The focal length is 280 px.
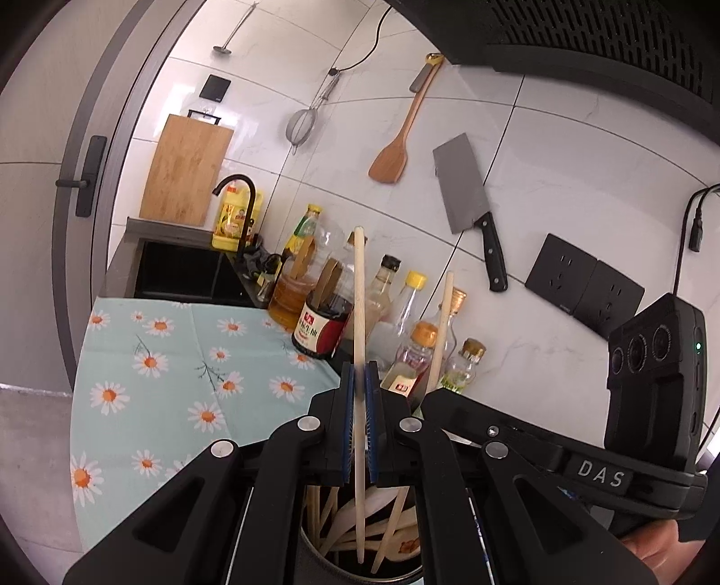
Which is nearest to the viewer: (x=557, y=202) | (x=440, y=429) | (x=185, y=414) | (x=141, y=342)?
(x=440, y=429)

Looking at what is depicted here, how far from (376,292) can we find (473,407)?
0.371m

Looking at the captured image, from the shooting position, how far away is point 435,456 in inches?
2.56

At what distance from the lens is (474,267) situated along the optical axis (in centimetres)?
41.6

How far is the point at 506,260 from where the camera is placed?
378 mm

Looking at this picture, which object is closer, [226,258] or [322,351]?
[322,351]

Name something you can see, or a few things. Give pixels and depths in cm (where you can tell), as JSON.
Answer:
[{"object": "cleaver", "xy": [464, 189], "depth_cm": 41.8}, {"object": "metal utensil holder", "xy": [321, 563]}, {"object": "pale wooden chopstick", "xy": [359, 292]}, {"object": "sink", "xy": [180, 270], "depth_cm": 80.1}]

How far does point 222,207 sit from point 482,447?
1007 millimetres

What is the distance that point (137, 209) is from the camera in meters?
0.675

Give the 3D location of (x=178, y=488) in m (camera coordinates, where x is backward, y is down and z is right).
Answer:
(-0.047, 0.048, -0.047)

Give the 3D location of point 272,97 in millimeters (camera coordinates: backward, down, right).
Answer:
(-758, -725, -318)

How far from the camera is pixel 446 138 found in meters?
0.456

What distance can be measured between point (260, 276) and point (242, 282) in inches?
2.12

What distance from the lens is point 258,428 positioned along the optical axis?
331 mm

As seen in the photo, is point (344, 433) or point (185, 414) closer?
point (344, 433)

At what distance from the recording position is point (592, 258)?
0.276 metres

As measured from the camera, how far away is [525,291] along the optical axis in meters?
0.354

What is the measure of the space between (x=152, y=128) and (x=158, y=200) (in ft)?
0.840
